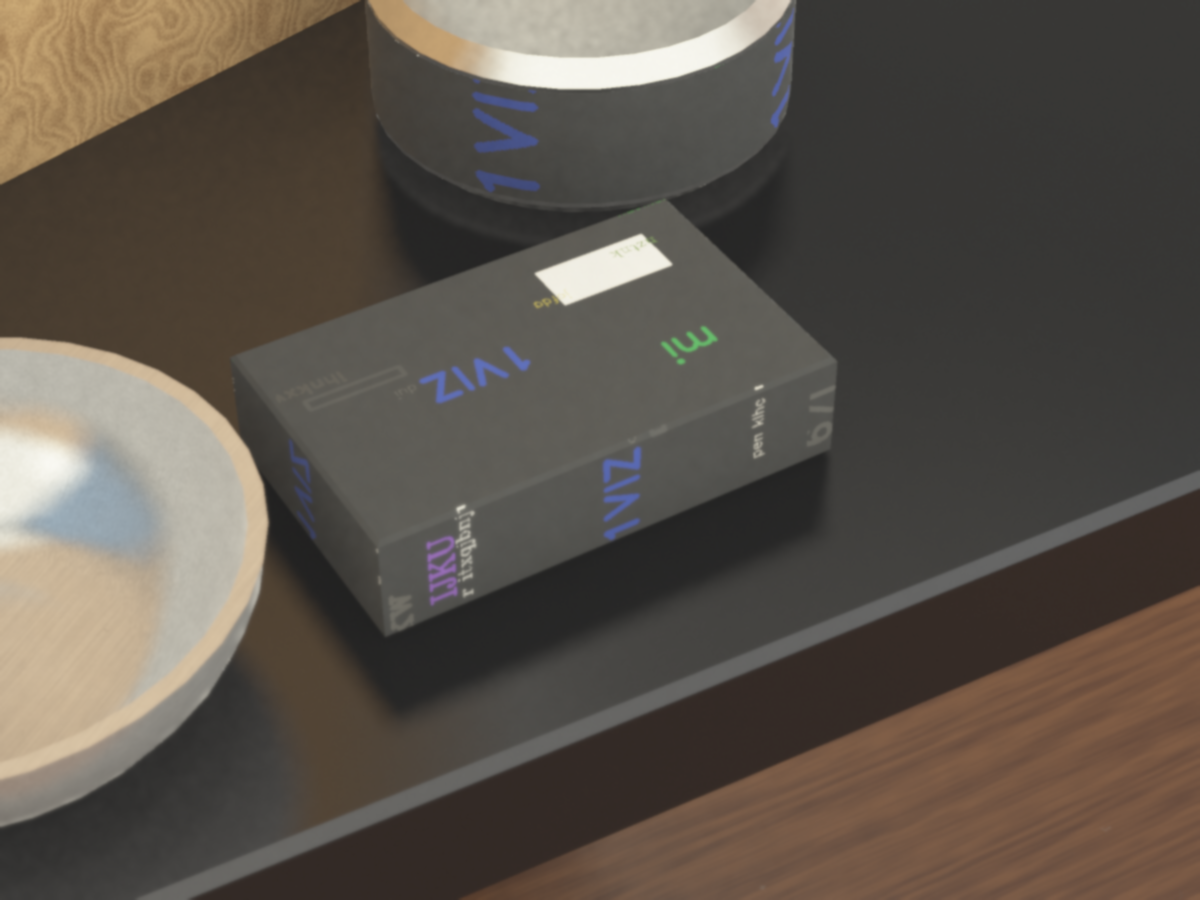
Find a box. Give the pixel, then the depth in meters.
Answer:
(530, 410), 0.409 meters

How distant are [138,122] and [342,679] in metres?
0.163

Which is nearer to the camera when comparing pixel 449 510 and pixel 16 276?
pixel 449 510

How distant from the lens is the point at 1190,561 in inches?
17.40

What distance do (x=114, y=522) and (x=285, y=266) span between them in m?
0.083

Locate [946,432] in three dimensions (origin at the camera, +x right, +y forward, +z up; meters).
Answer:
(0.060, 0.437, 0.003)

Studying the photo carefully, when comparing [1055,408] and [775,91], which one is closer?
[1055,408]

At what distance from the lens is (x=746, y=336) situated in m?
0.423

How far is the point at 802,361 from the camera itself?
418mm

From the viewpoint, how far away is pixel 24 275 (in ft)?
1.544

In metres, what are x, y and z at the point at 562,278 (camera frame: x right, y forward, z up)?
(-0.007, 0.435, 0.030)

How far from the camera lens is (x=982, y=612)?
0.420m

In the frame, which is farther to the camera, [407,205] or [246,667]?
[407,205]

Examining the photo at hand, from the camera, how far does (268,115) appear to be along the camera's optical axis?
1.673 feet

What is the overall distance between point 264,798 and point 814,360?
11.7 centimetres

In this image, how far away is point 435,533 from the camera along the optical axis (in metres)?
0.391

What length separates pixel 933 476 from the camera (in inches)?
16.87
